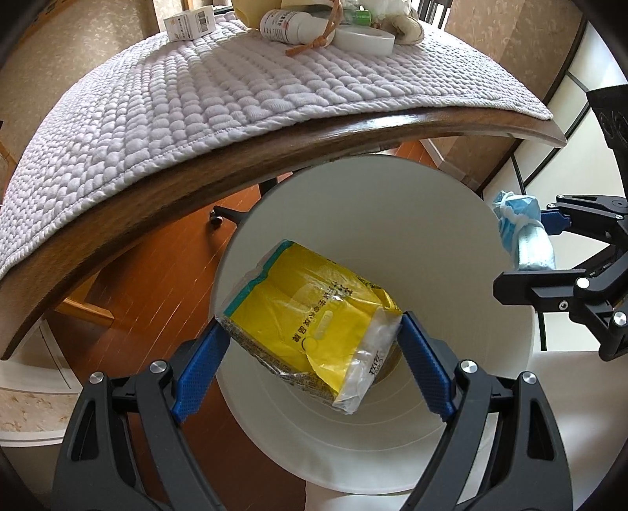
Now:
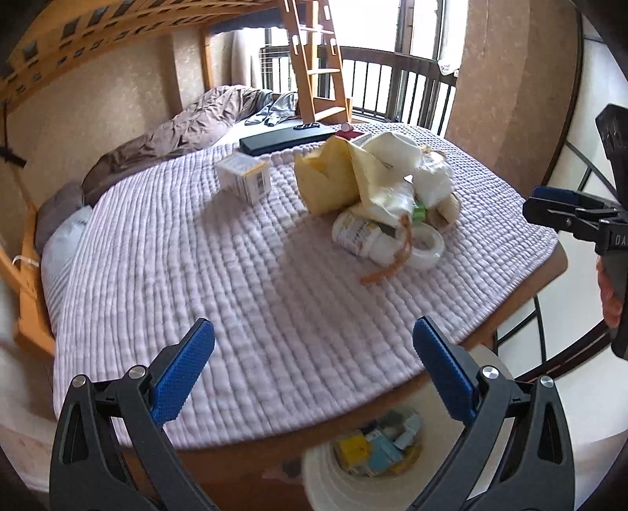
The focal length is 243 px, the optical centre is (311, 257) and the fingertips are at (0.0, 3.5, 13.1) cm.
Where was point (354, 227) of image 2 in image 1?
[280, 13]
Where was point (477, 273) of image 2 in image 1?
[446, 76]
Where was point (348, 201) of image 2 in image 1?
[279, 2]
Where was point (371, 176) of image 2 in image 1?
out of view
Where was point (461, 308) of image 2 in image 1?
[421, 84]
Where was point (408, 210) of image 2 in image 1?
out of view
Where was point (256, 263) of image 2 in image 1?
[179, 63]
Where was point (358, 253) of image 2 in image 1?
[287, 37]
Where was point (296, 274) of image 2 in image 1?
[215, 60]
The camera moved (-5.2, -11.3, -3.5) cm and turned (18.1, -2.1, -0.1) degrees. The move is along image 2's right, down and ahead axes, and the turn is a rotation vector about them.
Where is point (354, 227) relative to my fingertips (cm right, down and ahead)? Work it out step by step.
In image 1: (280, 13)
Lens distortion: too large to triangulate
Depth ~ 19.4 cm
Right of the camera = (x - centre x) * depth / focal length = (354 - 311) * 19.4 / 243 = 3.4 cm
Down from the camera = (y - centre y) * depth / focal length = (227 - 257) * 19.4 / 243 = -2.4 cm
From the fingertips = (right, down, depth) - fingertips = (3.4, -2.4, 19.4) - (0.0, 3.5, 13.1) = (3.4, -5.9, 6.3) cm
Would the fingertips close on that exact spot? no
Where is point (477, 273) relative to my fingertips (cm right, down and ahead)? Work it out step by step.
In image 1: (446, 76)
Lens distortion: too large to triangulate
Depth ~ 19.8 cm
Right of the camera ~ 16.5 cm
Down from the camera ~ 1.6 cm
From the fingertips = (right, down, depth) - fingertips = (16.5, 1.6, 19.8) - (0.0, 3.5, 13.1) = (16.5, -1.9, 6.7) cm
Would the fingertips close on that exact spot? no
